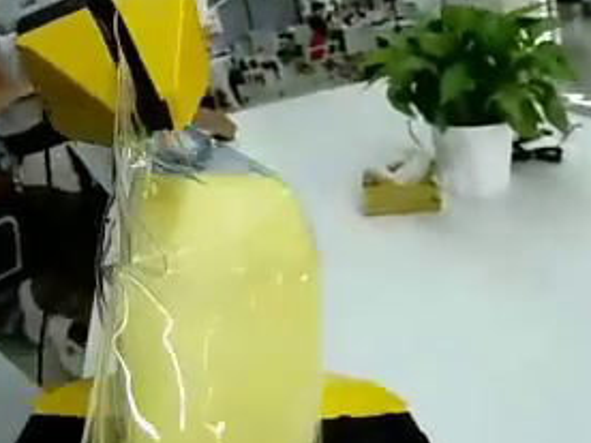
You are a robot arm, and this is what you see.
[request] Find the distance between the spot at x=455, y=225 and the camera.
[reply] about 26.6in
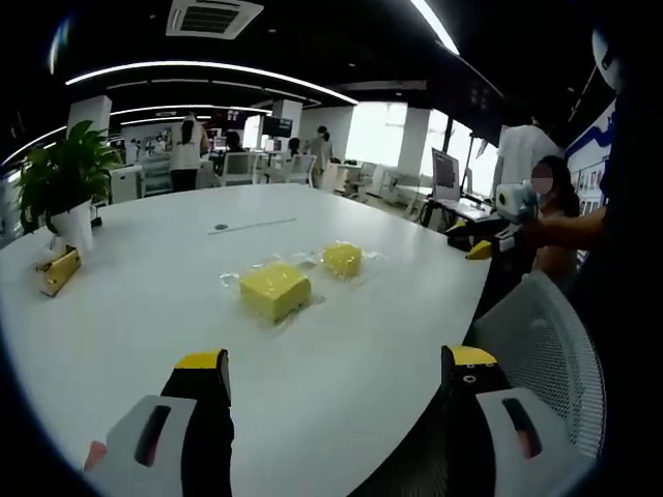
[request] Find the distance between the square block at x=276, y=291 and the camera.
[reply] about 11.2in
